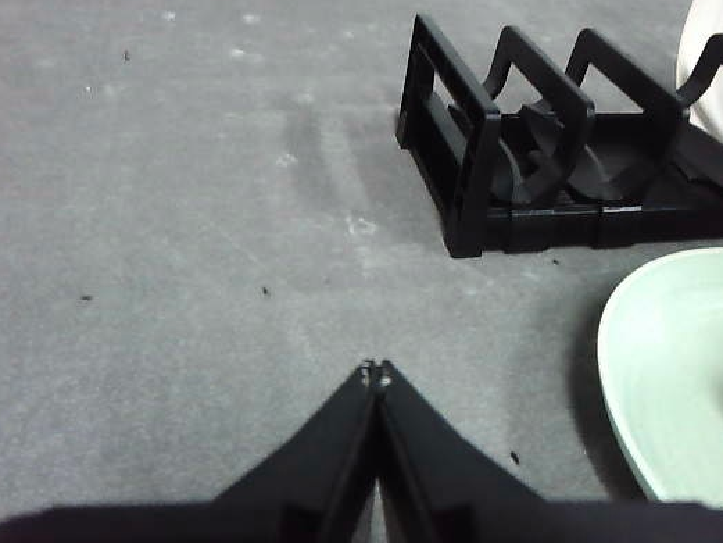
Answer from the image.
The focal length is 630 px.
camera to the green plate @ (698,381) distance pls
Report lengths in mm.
~259 mm
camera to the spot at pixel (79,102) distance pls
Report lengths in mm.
~385 mm
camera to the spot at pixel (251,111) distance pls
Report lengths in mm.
~399 mm
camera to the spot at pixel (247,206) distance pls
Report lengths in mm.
~325 mm
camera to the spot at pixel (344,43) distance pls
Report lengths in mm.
~499 mm
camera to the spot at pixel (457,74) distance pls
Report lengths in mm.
~295 mm
